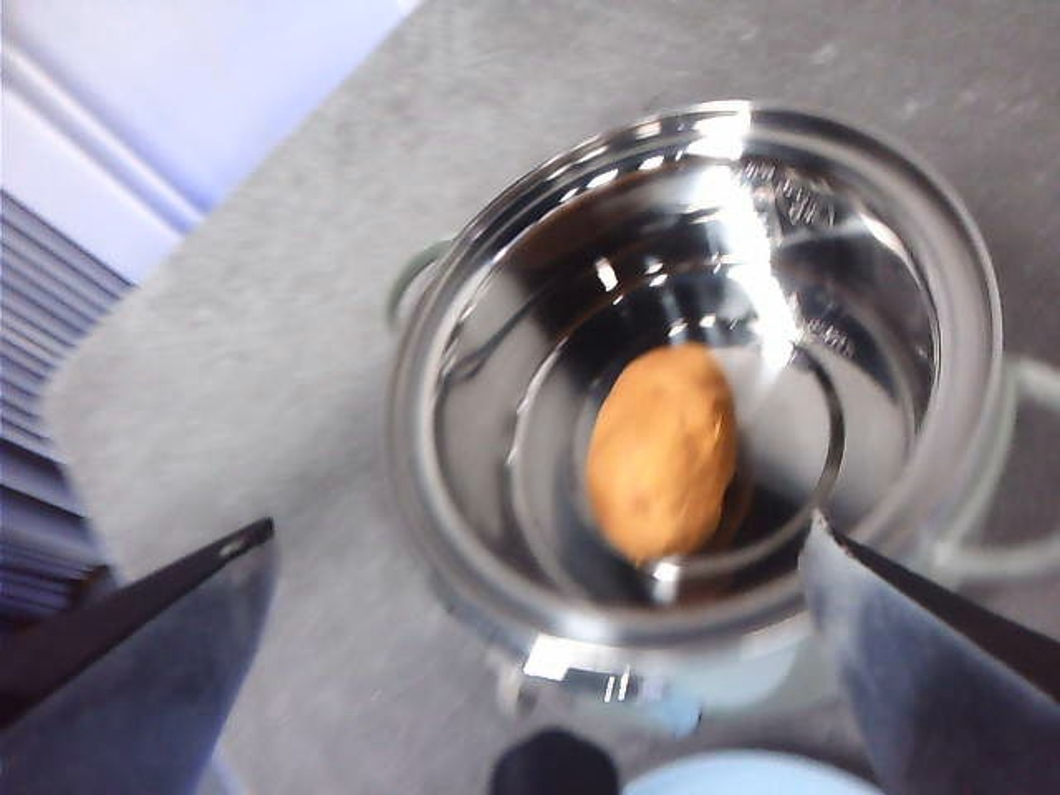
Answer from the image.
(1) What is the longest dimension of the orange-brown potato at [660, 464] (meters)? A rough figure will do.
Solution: 0.09 meters
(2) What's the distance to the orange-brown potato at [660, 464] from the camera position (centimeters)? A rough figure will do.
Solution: 30 centimeters
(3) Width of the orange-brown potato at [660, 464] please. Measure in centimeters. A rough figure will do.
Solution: 6 centimeters
